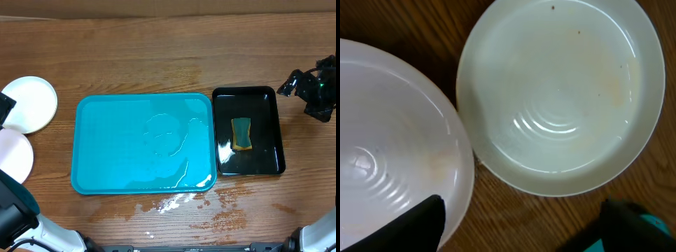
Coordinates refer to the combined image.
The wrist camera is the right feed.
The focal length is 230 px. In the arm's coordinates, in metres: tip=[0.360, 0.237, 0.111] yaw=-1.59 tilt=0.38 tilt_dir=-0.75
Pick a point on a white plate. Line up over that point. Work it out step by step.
White plate: pixel (367, 154)
Going straight down, the gripper lands at: (488, 143)
Error right in the image ≈ -0.097 m
Error up in the image ≈ -0.006 m
Image right, in the arm's axes = (cos(yaw), sin(yaw)) = (cos(-1.59), sin(-1.59)) = (-0.019, -1.000)
Image up, in the arm's axes = (-sin(yaw), cos(yaw)) = (1.000, -0.019)
Move = error right × image right + error up × image up = -0.097 × (-0.019, -1.000) + (-0.006) × (1.000, -0.019) = (-0.004, 0.097) m
Target = tip + move = (0.360, 0.237) + (-0.004, 0.097) = (0.356, 0.334) m
Length of the move = √((-0.004)² + 0.097²) = 0.097 m
Lined up to begin with (within 0.02 m)? 0.097 ≥ 0.02, so no
